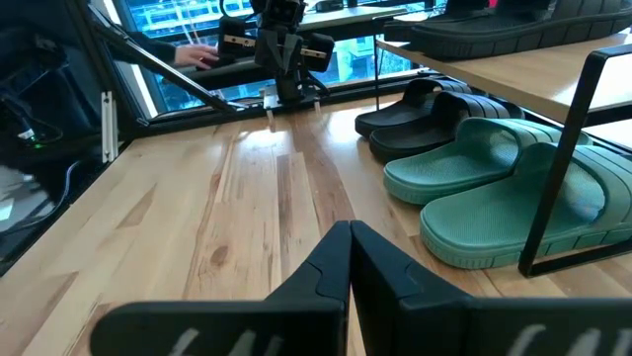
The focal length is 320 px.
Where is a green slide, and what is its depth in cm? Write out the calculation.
Location: (429, 176)
Opposite edges: (384, 183), (547, 126)
Span in pixels = sqrt((547 - 384)**2 + (183 - 126)**2) = 173 px
Real span ~ 19.5 cm
Depth = focal length * real span / span in pixels = 320 * 19.5 / 173 = 36.1 cm
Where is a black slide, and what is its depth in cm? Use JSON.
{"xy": [402, 141], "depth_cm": 46.7}
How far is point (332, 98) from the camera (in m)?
0.729
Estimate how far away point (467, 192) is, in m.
0.332
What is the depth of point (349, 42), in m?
1.058
